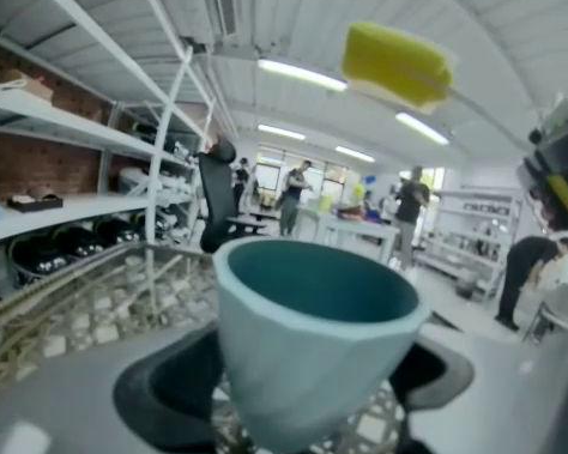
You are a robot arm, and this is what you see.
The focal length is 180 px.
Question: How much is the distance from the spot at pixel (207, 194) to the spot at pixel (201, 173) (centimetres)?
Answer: ~13.2 centimetres.

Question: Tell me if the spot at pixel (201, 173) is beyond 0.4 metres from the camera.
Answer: Yes.

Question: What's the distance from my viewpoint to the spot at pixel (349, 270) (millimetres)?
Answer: ~102 millimetres.

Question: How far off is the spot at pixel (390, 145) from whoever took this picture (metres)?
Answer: ~4.041 metres.

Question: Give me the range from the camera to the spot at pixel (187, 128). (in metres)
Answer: ~1.853 metres.

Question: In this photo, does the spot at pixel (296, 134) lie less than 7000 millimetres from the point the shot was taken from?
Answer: Yes.

